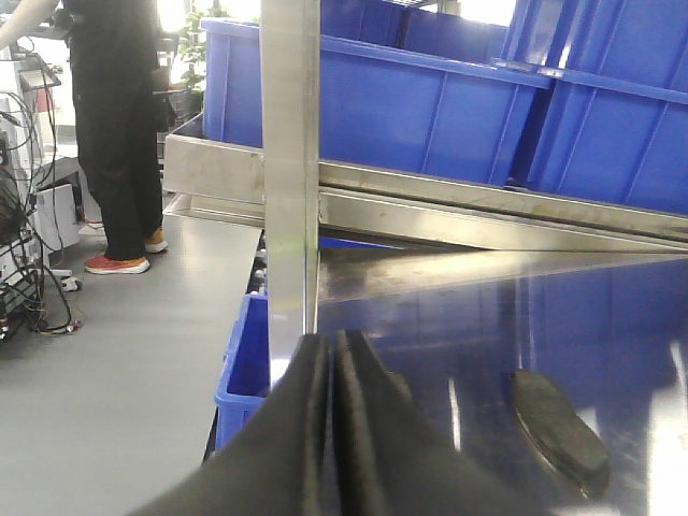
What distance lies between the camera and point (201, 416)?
4.855ft

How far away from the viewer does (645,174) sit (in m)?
0.736

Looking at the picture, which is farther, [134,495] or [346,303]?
[134,495]

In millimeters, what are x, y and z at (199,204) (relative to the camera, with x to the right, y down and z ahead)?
(-173, -43, 701)

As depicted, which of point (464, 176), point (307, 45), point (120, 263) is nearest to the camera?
point (307, 45)

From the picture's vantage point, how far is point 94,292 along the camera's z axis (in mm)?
2112

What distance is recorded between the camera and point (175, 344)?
1793 mm

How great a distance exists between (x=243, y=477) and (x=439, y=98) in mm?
713

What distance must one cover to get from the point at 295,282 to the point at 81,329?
1.479 metres

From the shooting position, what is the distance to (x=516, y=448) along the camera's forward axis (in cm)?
34.5

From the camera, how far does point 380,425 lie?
0.265 feet

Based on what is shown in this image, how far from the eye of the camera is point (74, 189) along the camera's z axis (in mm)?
2598

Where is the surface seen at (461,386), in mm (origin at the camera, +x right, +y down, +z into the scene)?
(98, 112, 403)

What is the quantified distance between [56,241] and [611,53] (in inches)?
88.51

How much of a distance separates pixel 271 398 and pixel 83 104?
209.6 cm

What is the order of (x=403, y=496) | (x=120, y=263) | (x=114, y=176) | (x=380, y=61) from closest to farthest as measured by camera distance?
(x=403, y=496), (x=380, y=61), (x=114, y=176), (x=120, y=263)

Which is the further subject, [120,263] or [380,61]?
[120,263]

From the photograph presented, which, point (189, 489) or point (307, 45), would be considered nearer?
point (189, 489)

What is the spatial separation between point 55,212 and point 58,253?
0.214 metres

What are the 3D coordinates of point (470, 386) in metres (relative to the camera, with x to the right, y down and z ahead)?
(0.105, 0.112, 0.403)

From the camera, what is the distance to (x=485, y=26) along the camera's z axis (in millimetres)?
1214

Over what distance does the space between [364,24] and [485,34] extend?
11.99 inches

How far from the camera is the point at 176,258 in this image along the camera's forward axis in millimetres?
2433
